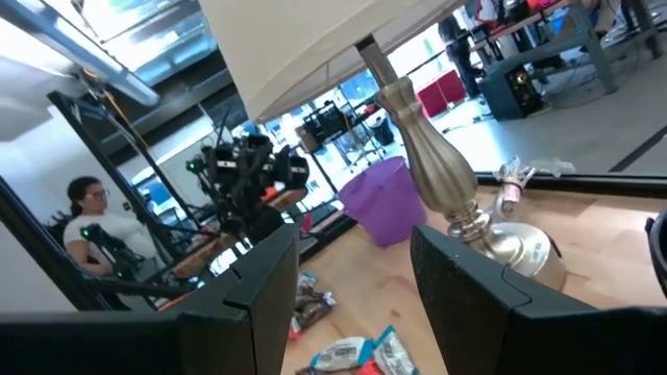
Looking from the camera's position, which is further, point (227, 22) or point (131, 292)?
point (131, 292)

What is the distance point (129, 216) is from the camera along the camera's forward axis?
2327 millimetres

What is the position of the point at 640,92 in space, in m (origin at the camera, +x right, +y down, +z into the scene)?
(2.273, -0.692, 2.477)

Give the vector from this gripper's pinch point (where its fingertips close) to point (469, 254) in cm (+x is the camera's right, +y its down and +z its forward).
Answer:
(2.2, -0.2, -2.8)

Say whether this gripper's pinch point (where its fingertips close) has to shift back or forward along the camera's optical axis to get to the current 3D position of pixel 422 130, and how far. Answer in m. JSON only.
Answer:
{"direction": "forward", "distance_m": 0.219}

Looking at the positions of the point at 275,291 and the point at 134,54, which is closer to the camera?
the point at 275,291

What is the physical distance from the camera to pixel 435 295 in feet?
0.287

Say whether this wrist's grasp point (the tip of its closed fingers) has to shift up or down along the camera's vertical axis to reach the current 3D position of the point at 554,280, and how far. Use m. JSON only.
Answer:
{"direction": "down", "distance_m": 0.070}

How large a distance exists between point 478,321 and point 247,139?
1.998 feet

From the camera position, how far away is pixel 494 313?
0.062m

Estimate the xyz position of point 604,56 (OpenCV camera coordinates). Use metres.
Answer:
(2.249, -1.066, 2.767)

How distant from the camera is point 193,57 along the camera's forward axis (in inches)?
169.70

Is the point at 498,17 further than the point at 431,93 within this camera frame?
No

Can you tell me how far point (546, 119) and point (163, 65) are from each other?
425.6cm

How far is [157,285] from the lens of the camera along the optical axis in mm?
704

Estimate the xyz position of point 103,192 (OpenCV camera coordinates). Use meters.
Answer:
(-1.598, 0.043, 2.348)

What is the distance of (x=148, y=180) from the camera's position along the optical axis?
3.339 meters

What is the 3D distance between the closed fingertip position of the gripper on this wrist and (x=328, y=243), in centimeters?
69.0

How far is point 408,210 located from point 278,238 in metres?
0.505

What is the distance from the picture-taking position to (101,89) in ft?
11.850

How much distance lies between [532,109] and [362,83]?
204.1 centimetres

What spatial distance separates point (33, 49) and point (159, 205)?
162.8cm

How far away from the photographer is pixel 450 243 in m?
0.088

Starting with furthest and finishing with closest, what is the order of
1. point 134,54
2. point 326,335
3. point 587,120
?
point 134,54 → point 587,120 → point 326,335

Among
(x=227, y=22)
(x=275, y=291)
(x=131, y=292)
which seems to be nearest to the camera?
(x=275, y=291)

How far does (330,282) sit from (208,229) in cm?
167.4

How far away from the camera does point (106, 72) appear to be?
2.895m
